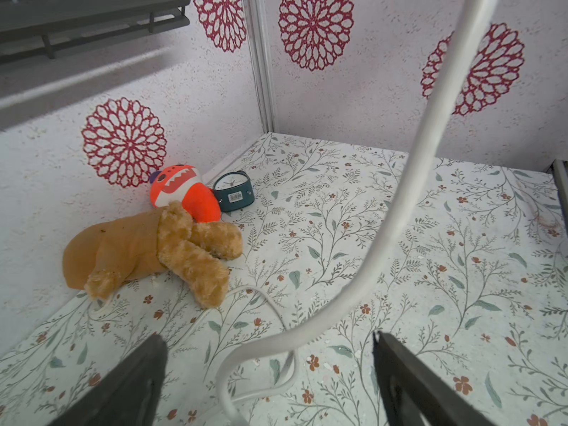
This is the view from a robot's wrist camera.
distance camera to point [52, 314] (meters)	0.431
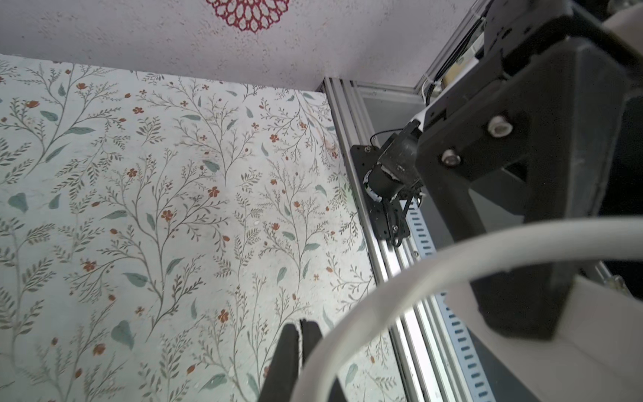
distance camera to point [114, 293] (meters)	0.299
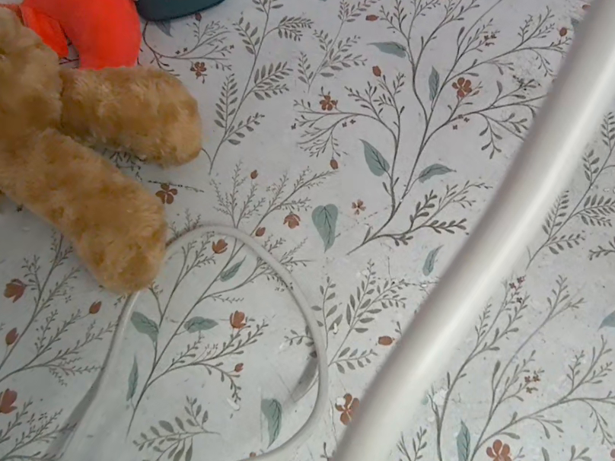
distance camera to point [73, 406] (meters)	0.354
